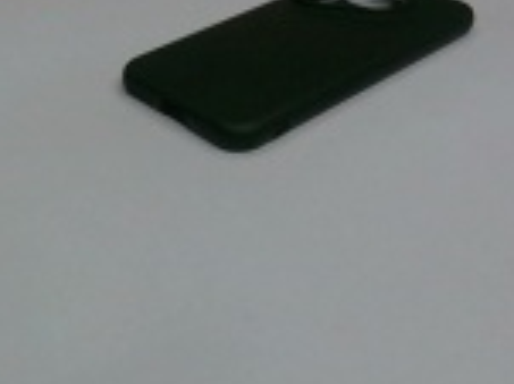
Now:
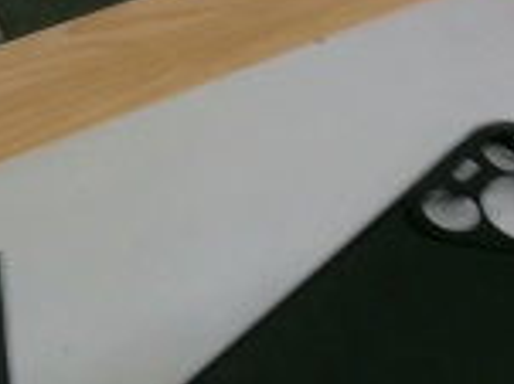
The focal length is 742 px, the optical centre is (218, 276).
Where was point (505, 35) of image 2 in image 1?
out of view
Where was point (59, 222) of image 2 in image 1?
[57, 11]
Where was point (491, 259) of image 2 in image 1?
[345, 16]
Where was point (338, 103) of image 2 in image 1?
out of view
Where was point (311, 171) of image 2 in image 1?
out of view
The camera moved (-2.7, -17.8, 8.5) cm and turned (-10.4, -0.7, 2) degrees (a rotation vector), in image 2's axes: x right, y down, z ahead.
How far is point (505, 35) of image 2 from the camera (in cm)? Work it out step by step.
Match in image 1: out of view, so can't triangulate
Depth ≈ 30.9 cm
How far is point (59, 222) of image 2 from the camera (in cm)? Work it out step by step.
Match in image 1: (57, 11)
Lens distortion: small
With the camera's turn undone = (57, 11) rotated by (10.4, 0.7, -2) degrees = (41, -146)
Disparity in y = -146 - 222 = -368 px
Pixels from centre = -146 - 276 = -422 px
Depth = (focal length × move down - pixels from centre × move ahead) / disparity = (742 × (-17.8) - (-422) × 8.5) / (-368) = (-13207.6 - (-3587)) / (-368) = -9620.6 / (-368) = 26.1 cm
